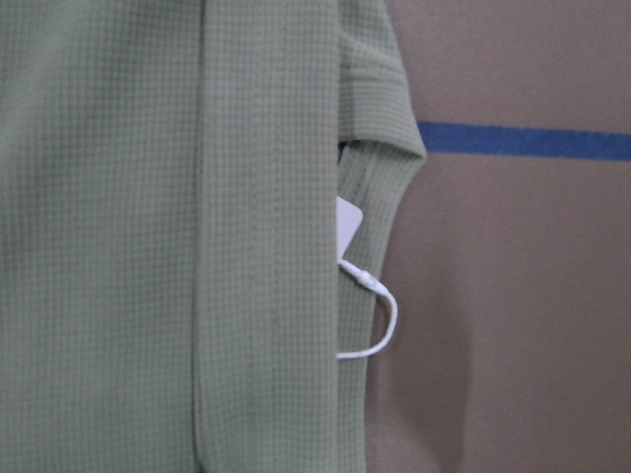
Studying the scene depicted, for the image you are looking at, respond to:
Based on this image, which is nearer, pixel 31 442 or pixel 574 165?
pixel 31 442

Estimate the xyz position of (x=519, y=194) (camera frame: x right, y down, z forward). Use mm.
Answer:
(70, -14, 157)

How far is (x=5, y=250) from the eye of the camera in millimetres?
123

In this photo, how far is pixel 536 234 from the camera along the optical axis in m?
0.159

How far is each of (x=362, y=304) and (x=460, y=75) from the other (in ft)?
0.272

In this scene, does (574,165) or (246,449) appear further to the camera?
(574,165)

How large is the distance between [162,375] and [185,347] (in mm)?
11

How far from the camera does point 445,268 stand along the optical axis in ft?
0.501

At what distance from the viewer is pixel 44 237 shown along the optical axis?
0.412 feet

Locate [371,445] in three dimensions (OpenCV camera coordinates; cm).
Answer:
(1.8, 6.9, 14.9)

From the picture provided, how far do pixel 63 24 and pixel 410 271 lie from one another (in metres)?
0.126

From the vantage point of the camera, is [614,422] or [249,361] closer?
[249,361]

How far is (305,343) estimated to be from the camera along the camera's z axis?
13.5 centimetres

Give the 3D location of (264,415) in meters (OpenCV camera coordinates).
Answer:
(-0.015, 0.053, 0.135)

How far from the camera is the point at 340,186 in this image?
5.57 inches

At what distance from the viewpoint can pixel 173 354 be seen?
0.434 ft

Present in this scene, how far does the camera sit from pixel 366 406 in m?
0.149

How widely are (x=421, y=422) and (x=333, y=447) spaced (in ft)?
0.112

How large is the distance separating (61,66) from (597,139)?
17.5 centimetres

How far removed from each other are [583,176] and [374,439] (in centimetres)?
11.7

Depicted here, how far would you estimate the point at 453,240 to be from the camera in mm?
153
